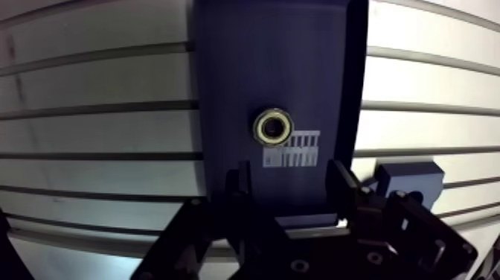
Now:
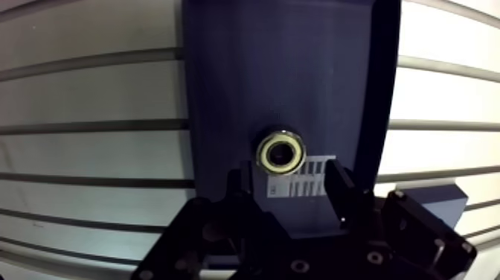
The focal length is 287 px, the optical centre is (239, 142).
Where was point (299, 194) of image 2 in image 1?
[290, 165]
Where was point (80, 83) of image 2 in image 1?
[105, 71]
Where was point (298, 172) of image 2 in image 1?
[288, 144]
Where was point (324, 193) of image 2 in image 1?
[311, 164]
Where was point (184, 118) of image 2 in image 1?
[194, 99]
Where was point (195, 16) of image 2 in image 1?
[203, 17]
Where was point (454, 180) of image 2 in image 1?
[432, 158]
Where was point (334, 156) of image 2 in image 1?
[319, 132]
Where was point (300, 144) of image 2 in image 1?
[289, 120]
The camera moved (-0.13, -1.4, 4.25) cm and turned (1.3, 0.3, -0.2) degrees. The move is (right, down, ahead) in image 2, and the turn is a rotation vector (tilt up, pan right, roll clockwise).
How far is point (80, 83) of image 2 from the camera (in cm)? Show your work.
Same point in image 1: (105, 71)
Lens distortion: too large to triangulate
Depth by eye ≈ 18.2 cm
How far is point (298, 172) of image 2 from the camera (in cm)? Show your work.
Same point in image 1: (288, 144)
Lens distortion: small
Corrected for the turn = (288, 144) rotated by (-1.3, -0.3, 0.2) degrees = (286, 151)
Disparity in y = 151 − 172 = -21 px
Pixels from centre = 151 − 142 = 9 px
Depth = (focal length × move down − pixels from centre × move ahead) / disparity = (287 × (-1.4) − 9 × 4.25) / (-21) = (-401.8 − 38.25) / (-21) = -440.05 / (-21) = 21.0 cm
